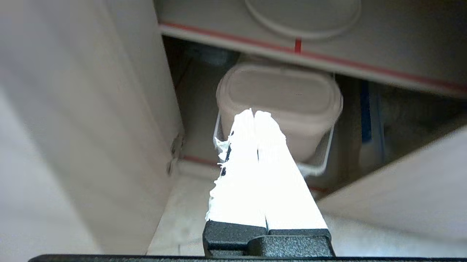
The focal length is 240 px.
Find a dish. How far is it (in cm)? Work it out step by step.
Location: (303, 18)
Edge pixels: (258, 20), (356, 20)
Size in pixels = 356 − 258 = 98 px
True size ≈ 16.0 cm
Depth = focal length × true size ÷ size in pixels = 240 × 16.0 ÷ 98 = 39.2 cm
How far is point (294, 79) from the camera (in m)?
0.467
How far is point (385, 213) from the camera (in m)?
0.573
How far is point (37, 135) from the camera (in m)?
0.203
